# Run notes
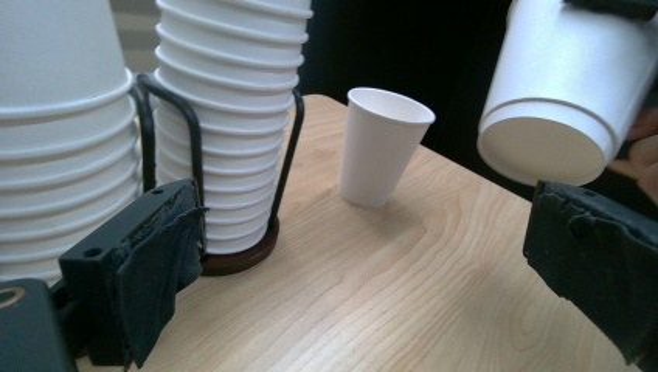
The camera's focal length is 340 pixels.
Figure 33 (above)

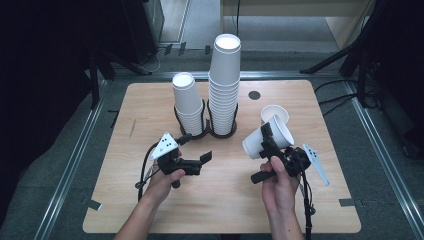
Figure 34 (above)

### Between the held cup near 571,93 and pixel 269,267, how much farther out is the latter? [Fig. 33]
My estimate is 0.114 meters.

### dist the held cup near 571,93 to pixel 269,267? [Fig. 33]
Roughly 0.224 meters in a straight line.

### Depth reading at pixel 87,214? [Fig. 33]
It's roughly 0.152 meters from the lens.

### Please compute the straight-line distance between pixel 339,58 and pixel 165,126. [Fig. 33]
The distance is about 1.312 meters.

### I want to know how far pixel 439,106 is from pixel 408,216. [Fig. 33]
Somewhere around 0.945 meters.

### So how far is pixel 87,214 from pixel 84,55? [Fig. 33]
roughly 0.070 meters

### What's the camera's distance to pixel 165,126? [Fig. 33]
Around 0.203 meters.

